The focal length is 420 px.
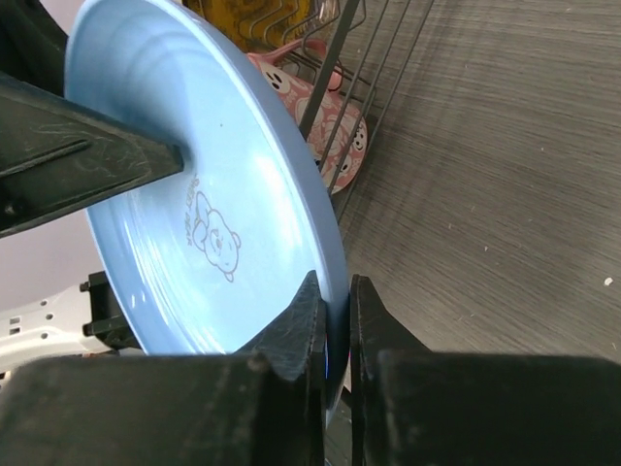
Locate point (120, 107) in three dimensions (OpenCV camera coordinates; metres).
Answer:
(-0.087, -0.058, 0.202)

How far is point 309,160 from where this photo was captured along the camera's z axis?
0.112 m

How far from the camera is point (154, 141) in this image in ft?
0.598

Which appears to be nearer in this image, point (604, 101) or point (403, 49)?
point (604, 101)

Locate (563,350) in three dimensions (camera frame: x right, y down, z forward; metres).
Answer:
(0.160, 0.075, 0.250)

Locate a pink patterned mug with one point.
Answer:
[323, 108]

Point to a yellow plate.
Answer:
[246,19]

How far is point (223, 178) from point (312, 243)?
3.26 inches

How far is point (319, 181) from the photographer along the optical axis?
113 millimetres

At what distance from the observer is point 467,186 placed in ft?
1.022

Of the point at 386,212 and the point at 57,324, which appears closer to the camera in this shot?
the point at 386,212

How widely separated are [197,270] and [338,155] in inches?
6.81

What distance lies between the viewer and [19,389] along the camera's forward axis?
0.034m

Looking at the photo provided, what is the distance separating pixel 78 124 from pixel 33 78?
71 mm

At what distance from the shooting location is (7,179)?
189 millimetres

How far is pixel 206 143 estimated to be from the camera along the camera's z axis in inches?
6.99

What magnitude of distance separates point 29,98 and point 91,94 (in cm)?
3.4

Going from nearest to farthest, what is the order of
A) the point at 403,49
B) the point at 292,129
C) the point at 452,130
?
the point at 292,129, the point at 452,130, the point at 403,49

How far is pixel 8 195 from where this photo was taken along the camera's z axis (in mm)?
191
